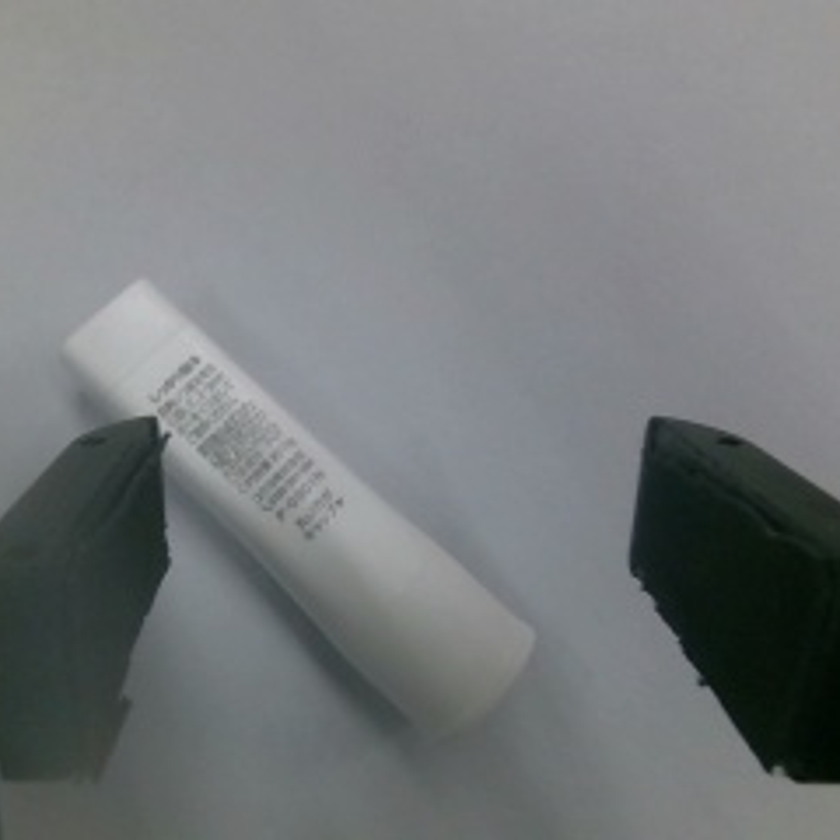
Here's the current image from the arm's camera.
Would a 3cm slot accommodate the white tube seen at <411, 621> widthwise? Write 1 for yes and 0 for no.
1
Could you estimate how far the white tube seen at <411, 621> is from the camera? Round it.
Around 12cm.
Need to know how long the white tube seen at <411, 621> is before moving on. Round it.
I'd guess 9cm.
